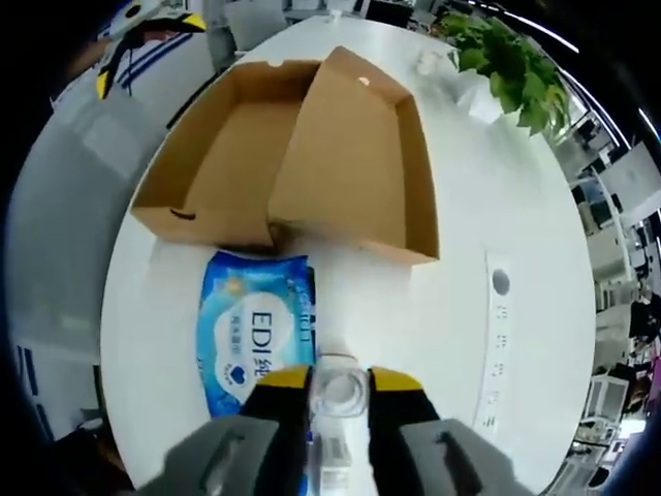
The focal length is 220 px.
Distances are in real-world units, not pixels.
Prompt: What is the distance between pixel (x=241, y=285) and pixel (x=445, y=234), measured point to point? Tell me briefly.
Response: They're about 0.254 metres apart.

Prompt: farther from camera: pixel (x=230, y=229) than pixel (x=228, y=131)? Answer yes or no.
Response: No.

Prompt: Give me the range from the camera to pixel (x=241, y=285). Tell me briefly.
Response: Around 0.183 metres.

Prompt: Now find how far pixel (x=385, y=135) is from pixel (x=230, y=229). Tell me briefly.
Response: It comes to 0.235 metres.

